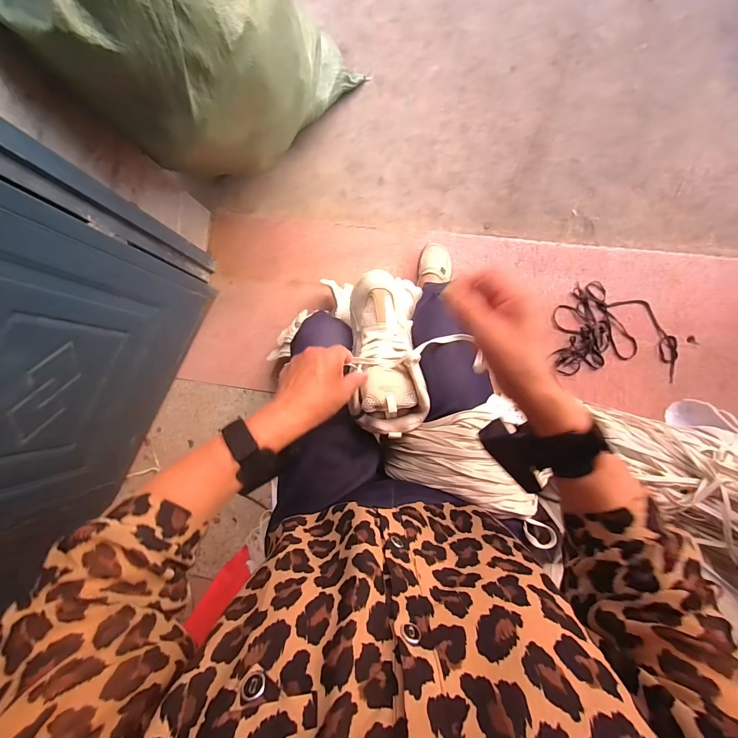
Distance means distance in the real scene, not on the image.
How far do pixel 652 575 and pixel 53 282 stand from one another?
2.692ft

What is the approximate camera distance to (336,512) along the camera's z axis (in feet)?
1.090

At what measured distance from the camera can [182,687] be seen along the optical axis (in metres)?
0.187

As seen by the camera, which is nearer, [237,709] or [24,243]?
[237,709]

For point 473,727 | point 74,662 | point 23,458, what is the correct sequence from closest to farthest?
point 473,727
point 74,662
point 23,458

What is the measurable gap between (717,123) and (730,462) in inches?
37.24

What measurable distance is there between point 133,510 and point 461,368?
1.199 ft

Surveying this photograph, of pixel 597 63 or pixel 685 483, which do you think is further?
pixel 597 63

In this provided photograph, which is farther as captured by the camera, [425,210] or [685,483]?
[425,210]

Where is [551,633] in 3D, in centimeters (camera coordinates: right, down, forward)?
(11.0, 15.9, 20.6)

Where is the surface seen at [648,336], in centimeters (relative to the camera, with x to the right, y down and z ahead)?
(70.8, -8.2, 86.4)

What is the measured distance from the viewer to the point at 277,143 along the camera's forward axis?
0.816 metres

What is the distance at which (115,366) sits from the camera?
2.533 ft

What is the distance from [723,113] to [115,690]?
1.570m

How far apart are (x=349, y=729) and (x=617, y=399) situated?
973 mm

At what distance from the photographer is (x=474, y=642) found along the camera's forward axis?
202 mm

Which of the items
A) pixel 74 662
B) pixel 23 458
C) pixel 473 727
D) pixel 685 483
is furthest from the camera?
pixel 23 458

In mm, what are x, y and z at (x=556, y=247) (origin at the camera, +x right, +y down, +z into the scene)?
(492, -320, 895)

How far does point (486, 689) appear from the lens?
18.1 centimetres

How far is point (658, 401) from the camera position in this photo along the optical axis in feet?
2.871

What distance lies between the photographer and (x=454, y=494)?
431 mm

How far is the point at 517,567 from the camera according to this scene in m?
0.265

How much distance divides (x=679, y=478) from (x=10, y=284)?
1090 mm
